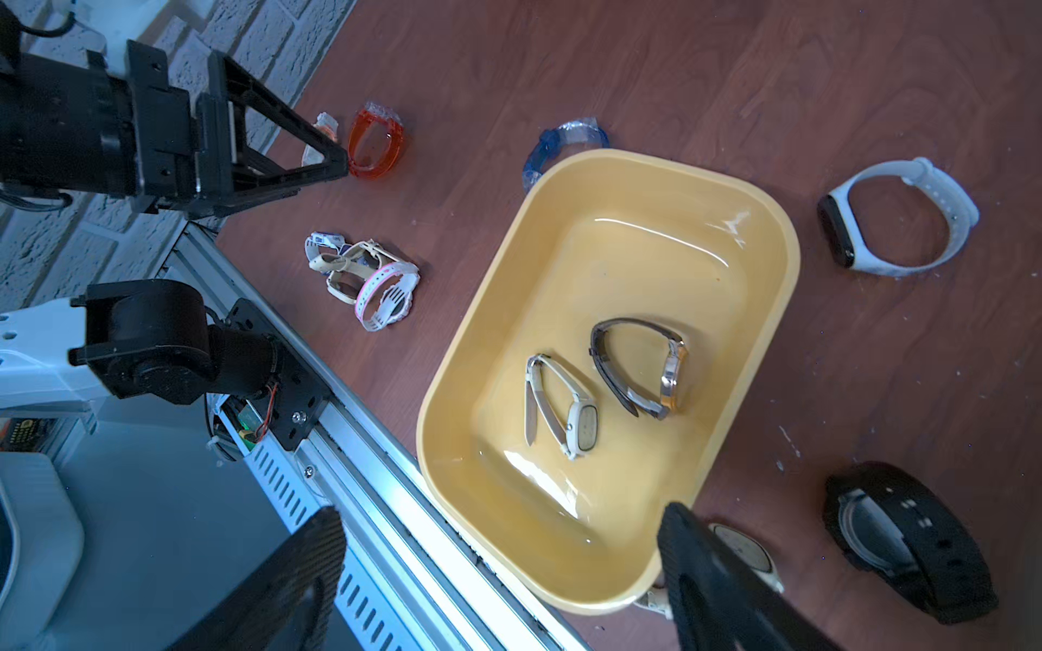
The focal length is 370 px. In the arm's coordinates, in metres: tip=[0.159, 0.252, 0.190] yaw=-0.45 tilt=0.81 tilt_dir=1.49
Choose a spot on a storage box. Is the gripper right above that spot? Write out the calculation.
Storage box: pixel (777, 294)
Spot straight below the gripper: (597, 470)
Offset right in the picture ~ 0.105 m
Offset up in the picture ~ 0.088 m
Picture right, in the arm's axes = (cos(yaw), sin(yaw)) = (cos(-0.45), sin(-0.45)) = (0.900, -0.435)
Picture up, in the arm's axes = (-sin(yaw), cos(yaw)) = (0.435, 0.900)
Move = offset right * picture right + offset up * picture up = 0.105 * (0.900, -0.435) + 0.088 * (0.435, 0.900) = (0.133, 0.034) m
Target = tip + move = (0.159, 0.252) + (0.133, 0.034) = (0.292, 0.286) m
Distance to move = sqrt(0.133**2 + 0.034**2) = 0.137 m
Lined up (within 0.02 m)? 0.137 >= 0.02, so no
